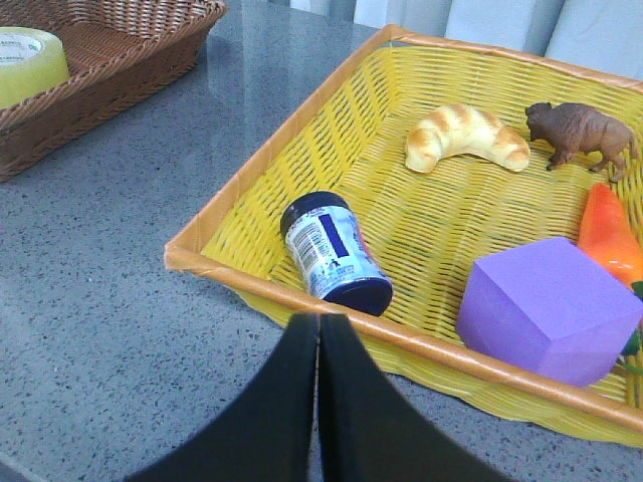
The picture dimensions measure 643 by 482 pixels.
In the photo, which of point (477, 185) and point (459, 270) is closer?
point (459, 270)

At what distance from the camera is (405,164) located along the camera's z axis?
43.4cm

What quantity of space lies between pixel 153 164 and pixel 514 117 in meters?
0.350

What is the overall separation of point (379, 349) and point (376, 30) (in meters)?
0.565

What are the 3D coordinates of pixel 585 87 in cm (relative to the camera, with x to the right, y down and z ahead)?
(25.8, -13.7, 48.2)

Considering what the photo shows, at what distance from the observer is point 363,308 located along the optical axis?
0.268m

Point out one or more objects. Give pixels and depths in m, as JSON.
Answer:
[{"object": "dark jar", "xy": [334, 253], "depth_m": 0.266}]

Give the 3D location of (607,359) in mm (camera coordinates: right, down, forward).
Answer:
(149, 68, 258)

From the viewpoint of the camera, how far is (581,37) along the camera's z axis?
599 millimetres

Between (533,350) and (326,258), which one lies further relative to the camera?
(326,258)

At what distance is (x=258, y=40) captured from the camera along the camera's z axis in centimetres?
62.9

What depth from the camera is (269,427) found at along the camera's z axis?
0.070 meters

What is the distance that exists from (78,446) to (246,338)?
9.9cm

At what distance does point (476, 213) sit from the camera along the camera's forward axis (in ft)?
1.293

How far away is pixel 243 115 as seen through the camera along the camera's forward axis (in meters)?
0.490

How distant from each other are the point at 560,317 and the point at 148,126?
0.379m

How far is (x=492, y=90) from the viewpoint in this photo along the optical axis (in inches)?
19.77

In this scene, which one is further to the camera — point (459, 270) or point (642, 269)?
point (459, 270)
